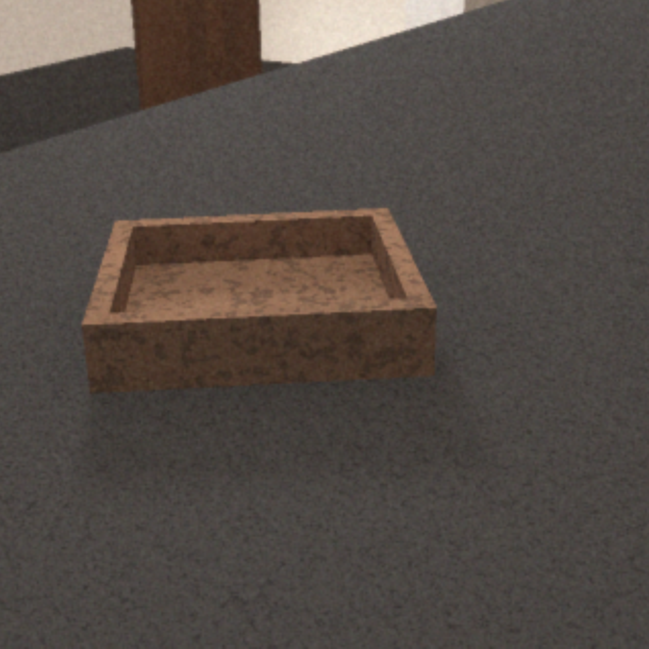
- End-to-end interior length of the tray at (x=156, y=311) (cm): 8.2
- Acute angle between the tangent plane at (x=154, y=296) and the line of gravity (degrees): 90
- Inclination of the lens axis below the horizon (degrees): 26
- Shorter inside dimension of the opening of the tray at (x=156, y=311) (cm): 6.9
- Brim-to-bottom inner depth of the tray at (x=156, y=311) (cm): 1.4
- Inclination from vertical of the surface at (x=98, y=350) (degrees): 0
